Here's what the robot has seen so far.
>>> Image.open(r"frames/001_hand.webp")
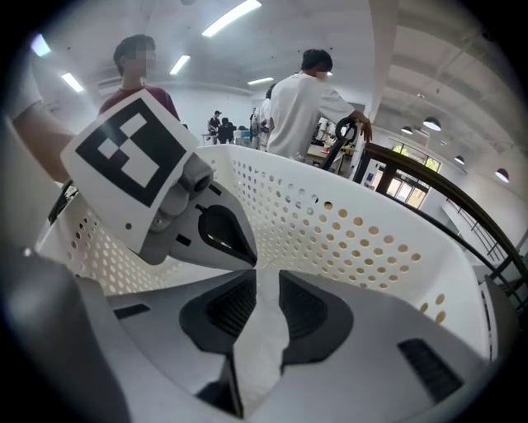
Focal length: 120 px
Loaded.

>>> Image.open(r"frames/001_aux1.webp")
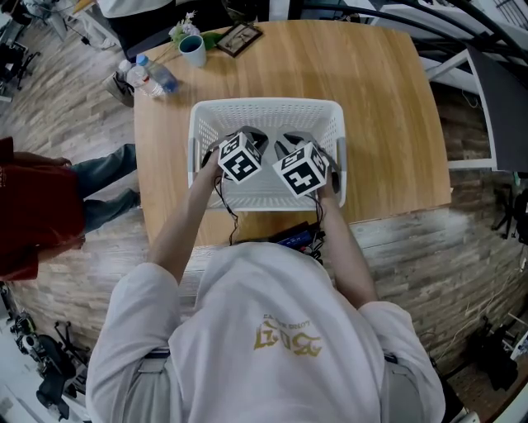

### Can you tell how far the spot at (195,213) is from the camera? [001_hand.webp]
around 11.5 cm

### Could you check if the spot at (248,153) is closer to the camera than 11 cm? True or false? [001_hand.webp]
false

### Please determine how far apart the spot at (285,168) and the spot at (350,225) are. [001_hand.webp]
around 9.7 cm

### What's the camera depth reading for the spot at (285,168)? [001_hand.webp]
around 14.7 cm

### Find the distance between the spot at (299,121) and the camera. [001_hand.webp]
around 74.8 cm

